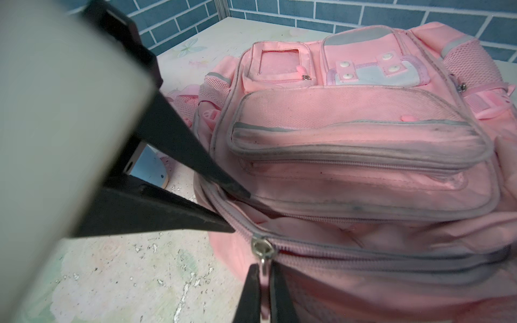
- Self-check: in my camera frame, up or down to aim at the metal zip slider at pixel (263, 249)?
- Up.
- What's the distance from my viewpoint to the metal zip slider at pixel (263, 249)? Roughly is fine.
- 9 cm.
